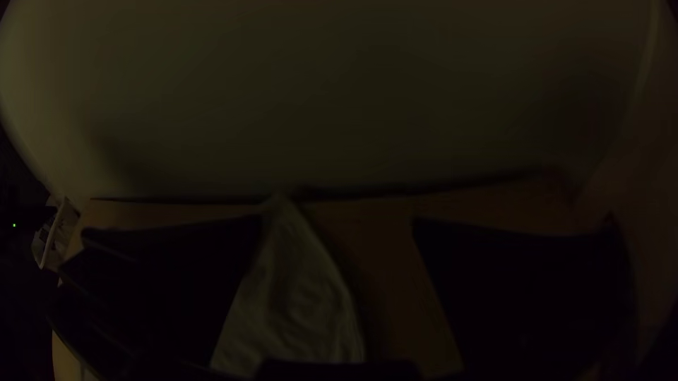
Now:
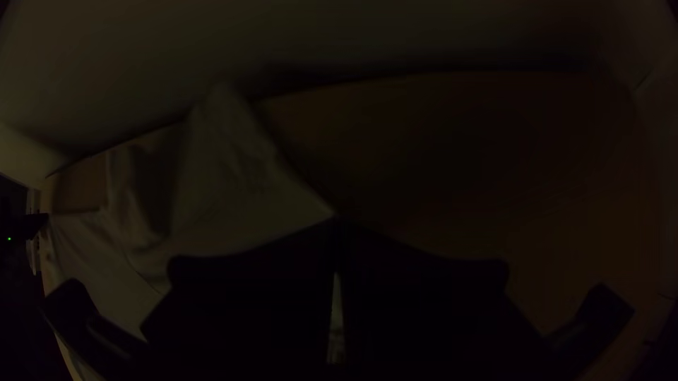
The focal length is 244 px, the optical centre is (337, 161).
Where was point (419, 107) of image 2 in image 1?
[406, 211]
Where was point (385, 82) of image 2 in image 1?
[392, 200]
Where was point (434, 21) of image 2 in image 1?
[418, 169]
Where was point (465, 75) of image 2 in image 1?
[430, 196]
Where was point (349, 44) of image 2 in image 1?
[378, 180]
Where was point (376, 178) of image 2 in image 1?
[386, 238]
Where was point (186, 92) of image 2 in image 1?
[287, 188]
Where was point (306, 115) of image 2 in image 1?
[357, 212]
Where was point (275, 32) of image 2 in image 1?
[346, 171]
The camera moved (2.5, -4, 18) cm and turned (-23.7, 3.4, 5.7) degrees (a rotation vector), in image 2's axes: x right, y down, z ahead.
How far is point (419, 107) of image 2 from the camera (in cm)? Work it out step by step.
In image 1: (406, 211)
Lens distortion: small
Corrected for the turn = (406, 211) rotated by (23.7, -3.4, -5.7) degrees = (390, 102)
Parallax in x = 390 - 419 = -29 px
Pixels from centre = 390 - 337 = 53 px
Depth = (focal length * move right - pixels from centre * move ahead) / parallax = (244 * 2.5 - 53 * 18) / (-29) = (610 - 954) / (-29) = -344 / (-29) = 11.9 cm
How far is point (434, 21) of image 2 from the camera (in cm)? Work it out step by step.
In image 1: (418, 169)
Lens distortion: too large to triangulate
Depth by eye ~ 13.1 cm
